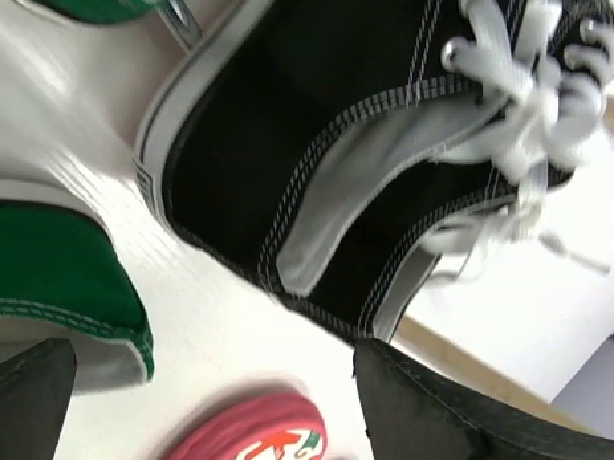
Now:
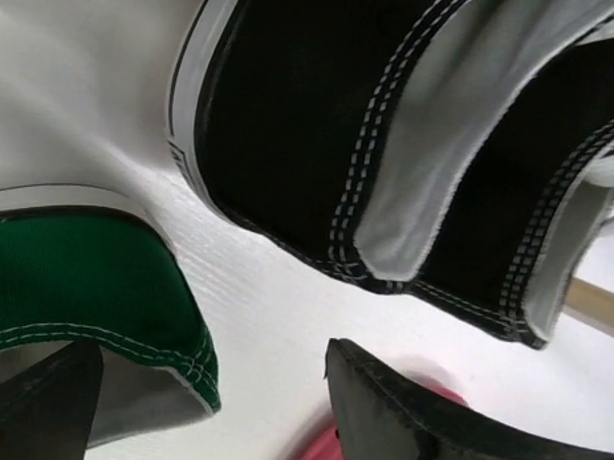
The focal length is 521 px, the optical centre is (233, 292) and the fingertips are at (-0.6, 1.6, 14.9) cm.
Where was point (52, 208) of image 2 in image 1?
[28, 202]
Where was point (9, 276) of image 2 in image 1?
out of view
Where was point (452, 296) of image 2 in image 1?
[327, 313]
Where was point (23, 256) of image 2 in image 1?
[3, 238]
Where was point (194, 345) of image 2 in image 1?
[140, 330]
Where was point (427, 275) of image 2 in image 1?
[314, 295]
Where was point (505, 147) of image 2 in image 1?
[374, 215]
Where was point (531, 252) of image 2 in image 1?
[381, 290]
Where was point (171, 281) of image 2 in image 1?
[120, 272]
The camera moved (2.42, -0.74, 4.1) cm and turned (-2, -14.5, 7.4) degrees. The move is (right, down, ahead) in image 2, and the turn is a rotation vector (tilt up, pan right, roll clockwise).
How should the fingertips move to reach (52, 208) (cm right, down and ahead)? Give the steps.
Same point in image 1: (28, 202)
Lens distortion: small
Without the rotation = (28, 202) rotated by (2, 14.5, -7.4) degrees = (158, 207)
Disparity in x = 158 − 52 = 106 px
Pixels from centre = 158 − 233 = -75 px
Depth = (focal length × move right − pixels from centre × move ahead) ÷ disparity = (521 × 2.42 − (-75) × 4.1) ÷ 106 = (1260.82 − (-307.5)) ÷ 106 = 1568.32 ÷ 106 = 14.8 cm
Right of the camera = (x − centre x) × depth ÷ focal length = (52 − 233) × 14.8 ÷ 521 = -5.1 cm
Down from the camera = (y − centre y) × depth ÷ focal length = (208 − 292) × 14.8 ÷ 521 = -2.4 cm
Offset = (right, down, depth) − fingertips = (-5.1, -2.4, 14.8) − (-0.6, 1.6, 14.9) = (-4.5, -4.0, -0.1) cm
Between the fingers? no
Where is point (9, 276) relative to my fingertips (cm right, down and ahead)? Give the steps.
Same point in image 1: out of view, so can't triangulate
Depth by eye ≈ 13.7 cm
Right of the camera = (x − centre x) × depth ÷ focal length = (9 − 233) × 13.7 ÷ 521 = -5.9 cm
Down from the camera = (y − centre y) × depth ÷ focal length = (276 − 292) × 13.7 ÷ 521 = -0.4 cm
Offset = (right, down, depth) − fingertips = (-5.9, -0.4, 13.7) − (-0.6, 1.6, 14.9) = (-5.3, -2.0, -1.2) cm
Between the fingers? no
